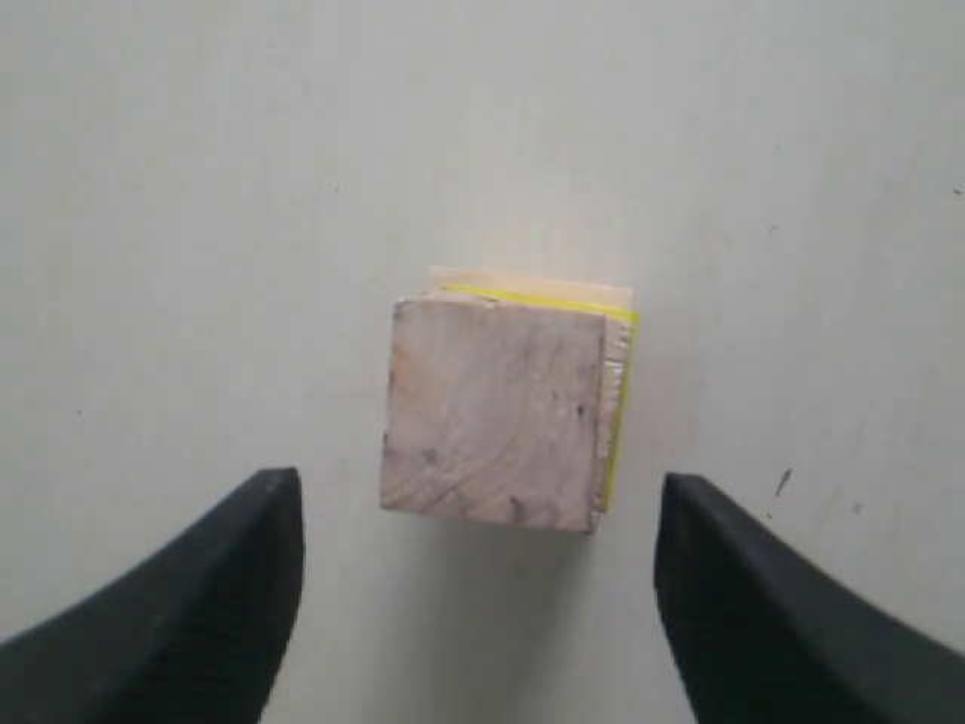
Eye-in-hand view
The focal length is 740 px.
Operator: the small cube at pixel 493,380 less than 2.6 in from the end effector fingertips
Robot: Yes
